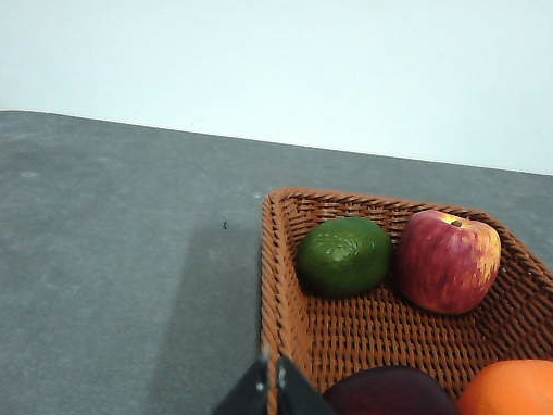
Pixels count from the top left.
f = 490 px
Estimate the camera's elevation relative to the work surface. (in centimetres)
~21.7 cm.
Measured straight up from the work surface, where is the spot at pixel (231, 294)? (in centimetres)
~0.0 cm.
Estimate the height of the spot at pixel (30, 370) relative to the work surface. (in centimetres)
~0.0 cm.
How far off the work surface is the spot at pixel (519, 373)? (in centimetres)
~6.5 cm.
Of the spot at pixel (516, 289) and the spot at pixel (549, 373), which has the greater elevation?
The spot at pixel (549, 373).
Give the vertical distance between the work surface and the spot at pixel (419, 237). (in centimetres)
~6.9 cm.
